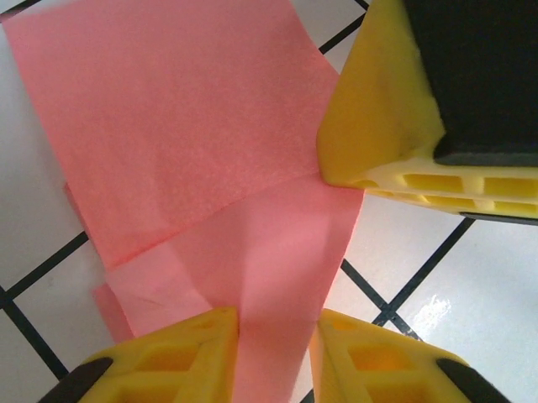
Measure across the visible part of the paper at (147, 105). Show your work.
Physical size ≈ 12.1 cm
Edges: (53, 146), (308, 37)
Size in pixels = √((308 - 53)² + (146 - 37)²) = 277 px
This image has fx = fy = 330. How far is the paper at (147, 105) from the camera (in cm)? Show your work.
Distance from the camera = focal length × physical size / size in pixels = 330 × 12.1 / 277 = 14.4 cm
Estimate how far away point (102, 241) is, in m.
0.124
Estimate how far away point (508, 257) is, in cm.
14.0
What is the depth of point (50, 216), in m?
0.125
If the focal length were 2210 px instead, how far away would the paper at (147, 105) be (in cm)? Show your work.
Distance from the camera = focal length × physical size / size in pixels = 2210 × 12.1 / 277 = 96.5 cm
